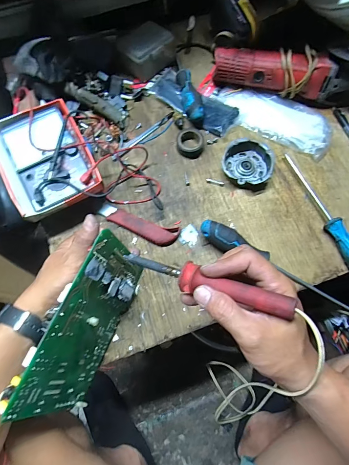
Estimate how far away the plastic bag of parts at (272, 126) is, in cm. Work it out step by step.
Endpoints: (213, 93), (330, 141)
Physical size ≈ 23.3 cm
Apparent size = √((330 − 213)² + (141 − 93)²) = 126 px
Focal length ≈ 280 px
Distance from the camera = focal length × physical size ÷ apparent size = 280 × 23.3 ÷ 126 = 51.8 cm
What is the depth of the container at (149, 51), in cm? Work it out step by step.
Endpoints: (122, 64), (173, 34)
Physical size ≈ 11.5 cm
Apparent size = √((173 − 122)² + (64 − 34)²) = 59 px
Distance from the camera = focal length × physical size ÷ apparent size = 280 × 11.5 ÷ 59 = 54.6 cm
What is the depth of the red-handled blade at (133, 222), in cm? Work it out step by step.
Endpoints: (98, 211), (177, 238)
Physical size ≈ 13.8 cm
Apparent size = √((177 − 98)² + (238 − 211)²) = 83 px
Distance from the camera = focal length × physical size ÷ apparent size = 280 × 13.8 ÷ 83 = 46.6 cm
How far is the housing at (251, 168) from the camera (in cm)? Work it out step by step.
Endpoints: (247, 139), (247, 190)
Physical size ≈ 8.7 cm
Apparent size = 190 − 139 = 51 px
Distance from the camera = focal length × physical size ÷ apparent size = 280 × 8.7 ÷ 51 = 47.8 cm
